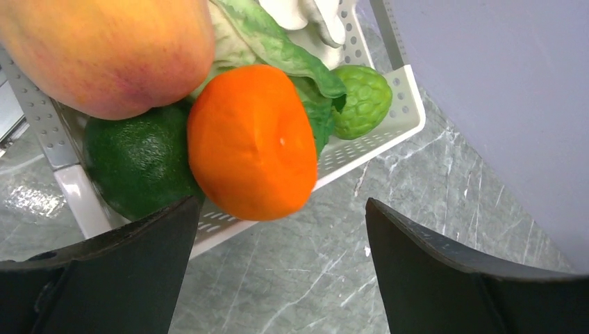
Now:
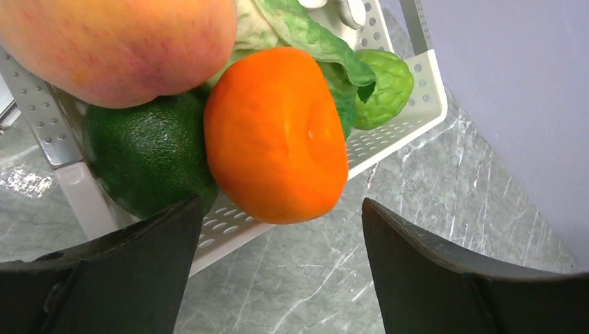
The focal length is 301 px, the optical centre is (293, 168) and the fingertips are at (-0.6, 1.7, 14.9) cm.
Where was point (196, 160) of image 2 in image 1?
[181, 164]
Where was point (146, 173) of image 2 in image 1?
[137, 176]
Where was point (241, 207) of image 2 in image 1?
[220, 205]
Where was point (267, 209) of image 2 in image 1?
[242, 207]
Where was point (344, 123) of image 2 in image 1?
[320, 131]
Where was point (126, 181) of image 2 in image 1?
[119, 184]
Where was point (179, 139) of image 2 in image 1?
[166, 145]
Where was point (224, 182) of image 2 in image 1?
[205, 183]
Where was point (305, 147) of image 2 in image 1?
[275, 152]
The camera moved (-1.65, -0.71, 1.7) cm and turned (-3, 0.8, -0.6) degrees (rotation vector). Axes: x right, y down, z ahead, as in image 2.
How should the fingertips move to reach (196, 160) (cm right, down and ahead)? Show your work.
In image 1: (181, 164)
Lens distortion: small
With the camera's turn undone = (181, 164) rotated by (3, -0.8, 0.6) degrees = (176, 147)
Parallax in x = 176 - 196 = -20 px
Pixels from centre = 176 - 293 = -117 px
Depth = (focal length · move right - pixels from centre · move ahead) / parallax = (301 · (-1.65) - (-117) · 1.7) / (-20) = (-496.65 - (-198.9)) / (-20) = -297.75 / (-20) = 14.9 cm
Right of the camera = (x - centre x) · depth / focal length = (196 - 293) · 14.9 / 301 = -4.8 cm
Down from the camera = (y - centre y) · depth / focal length = (160 - 168) · 14.9 / 301 = -0.4 cm
From the fingertips = (right, down, depth) - fingertips = (-4.8, -0.4, 14.9) - (-0.6, 1.7, 14.9) = (-4.2, -2.1, 0.0) cm
Between the fingers? no
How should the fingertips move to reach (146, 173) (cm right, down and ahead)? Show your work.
In image 1: (137, 176)
Lens distortion: small, but the parallax is too slight for a reliable depth
Estimated depth ≈ 13.5 cm
Right of the camera = (x - centre x) · depth / focal length = (146 - 293) · 13.5 / 301 = -6.6 cm
Down from the camera = (y - centre y) · depth / focal length = (173 - 168) · 13.5 / 301 = 0.2 cm
From the fingertips = (right, down, depth) - fingertips = (-6.6, 0.2, 13.5) - (-0.6, 1.7, 14.9) = (-6.0, -1.5, -1.4) cm
Between the fingers? no
